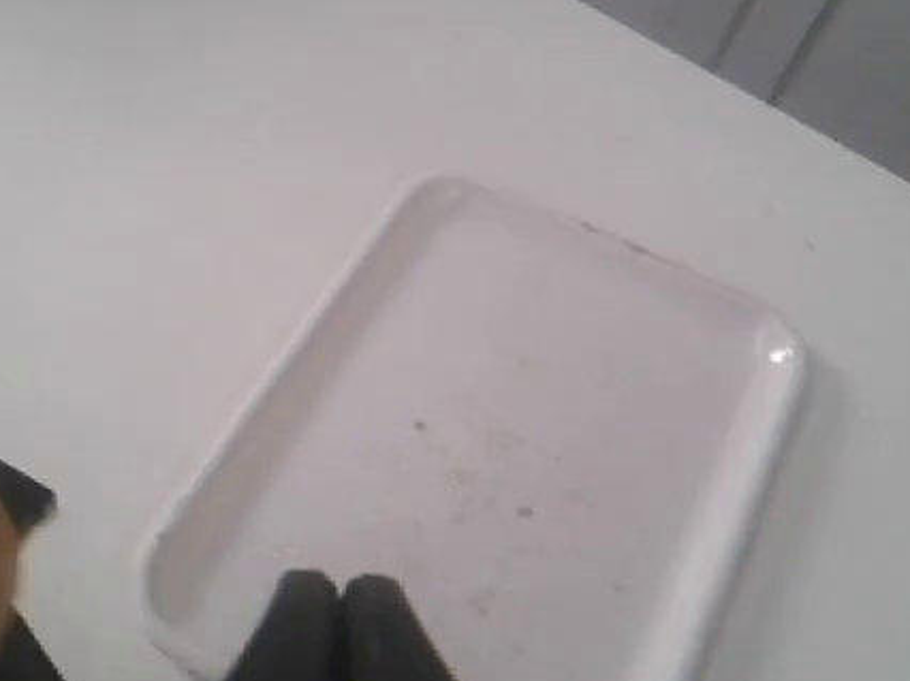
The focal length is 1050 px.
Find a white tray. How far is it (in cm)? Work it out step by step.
Location: (524, 417)
Opposite edges: (254, 397), (726, 580)
Apparent size = sqrt((726 - 254)^2 + (580 - 397)^2) = 506 px
Actual size: about 19.6 cm
Depth = focal length * actual size / apparent size = 1050 * 19.6 / 506 = 40.7 cm
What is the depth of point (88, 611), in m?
0.382
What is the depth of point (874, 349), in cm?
47.0
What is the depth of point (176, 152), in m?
0.497
